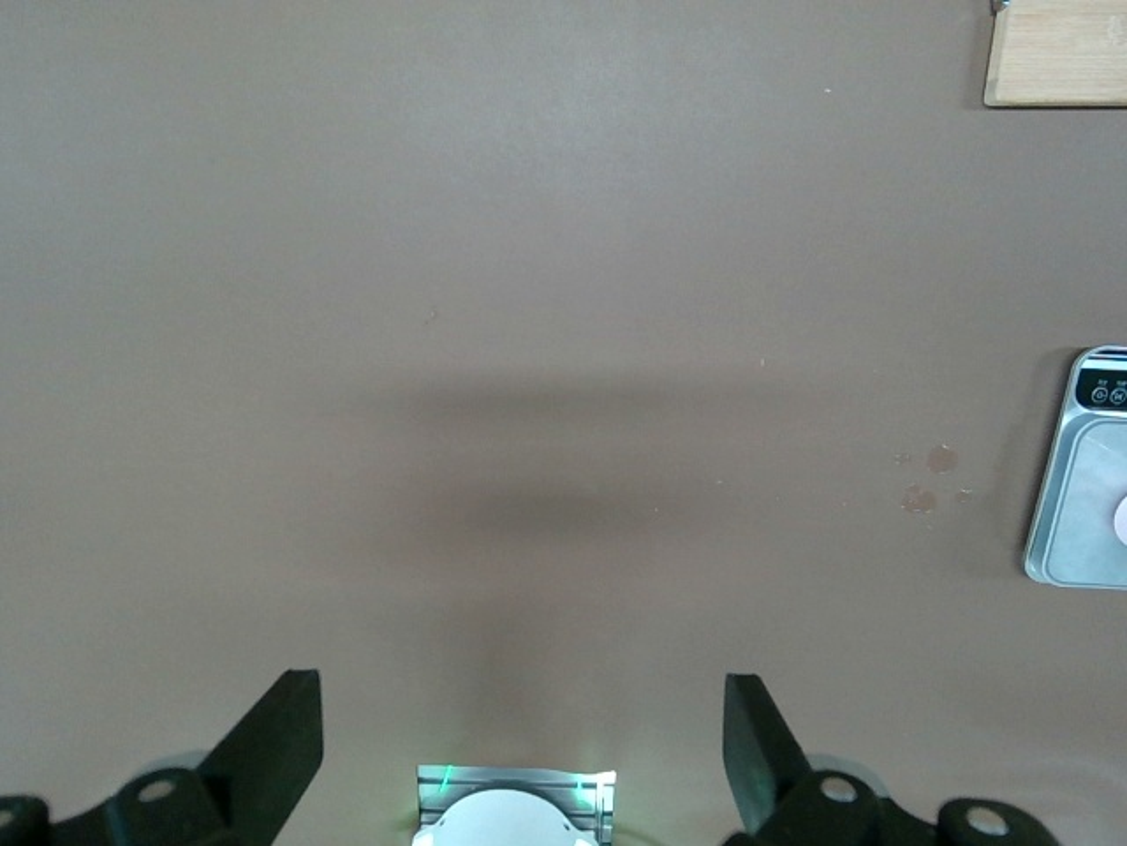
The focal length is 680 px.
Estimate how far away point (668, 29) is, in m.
0.479
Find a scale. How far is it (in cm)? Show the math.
Location: (1078, 533)
Edge pixels: (1075, 363), (1075, 586)
Apparent size = 586 − 363 = 223 px
Actual size ≈ 18.6 cm
Depth = focal length × actual size ÷ apparent size = 680 × 18.6 ÷ 223 = 56.7 cm
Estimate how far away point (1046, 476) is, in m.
0.550
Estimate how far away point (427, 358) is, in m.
0.552
